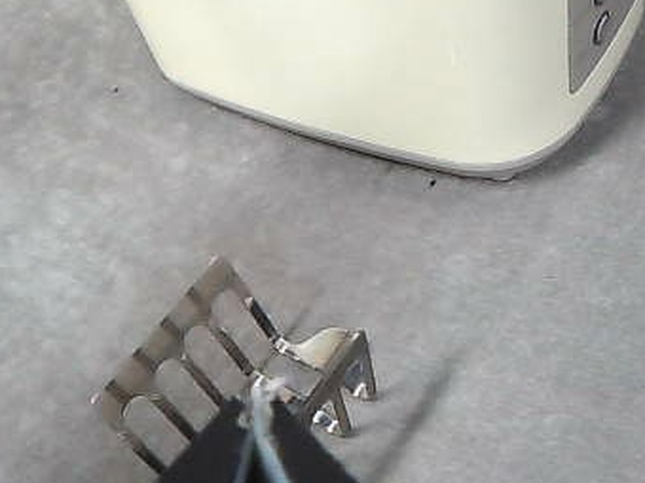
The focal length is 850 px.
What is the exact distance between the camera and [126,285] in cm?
42.4

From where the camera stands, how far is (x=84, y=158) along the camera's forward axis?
486mm

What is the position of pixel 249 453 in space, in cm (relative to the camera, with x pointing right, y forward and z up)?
(-0.9, 10.8, -2.7)

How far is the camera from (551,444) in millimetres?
332

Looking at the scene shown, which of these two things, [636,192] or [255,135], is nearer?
[636,192]

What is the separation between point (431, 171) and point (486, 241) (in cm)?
5.1

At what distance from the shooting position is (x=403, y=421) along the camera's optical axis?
0.351 meters

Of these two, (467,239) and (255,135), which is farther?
(255,135)

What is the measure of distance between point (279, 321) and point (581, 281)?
0.434 feet

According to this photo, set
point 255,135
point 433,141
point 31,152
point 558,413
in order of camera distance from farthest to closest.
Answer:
1. point 31,152
2. point 255,135
3. point 433,141
4. point 558,413

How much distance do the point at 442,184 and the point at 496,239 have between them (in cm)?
4.2

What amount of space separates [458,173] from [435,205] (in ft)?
0.060

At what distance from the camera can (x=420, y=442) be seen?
344 mm

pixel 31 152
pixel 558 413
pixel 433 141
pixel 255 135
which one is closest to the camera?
pixel 558 413

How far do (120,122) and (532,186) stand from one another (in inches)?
9.41

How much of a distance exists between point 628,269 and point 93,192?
276 mm

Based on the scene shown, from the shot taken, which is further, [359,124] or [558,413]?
[359,124]

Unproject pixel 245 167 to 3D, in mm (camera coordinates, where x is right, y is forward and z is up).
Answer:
(-41, 454, 40)

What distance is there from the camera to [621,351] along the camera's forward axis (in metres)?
0.348

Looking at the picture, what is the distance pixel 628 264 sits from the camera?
37.0cm

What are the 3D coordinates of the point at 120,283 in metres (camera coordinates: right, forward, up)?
(-0.102, 0.426, -0.021)

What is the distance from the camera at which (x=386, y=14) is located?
13.26 inches

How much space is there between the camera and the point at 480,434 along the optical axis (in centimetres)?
34.1
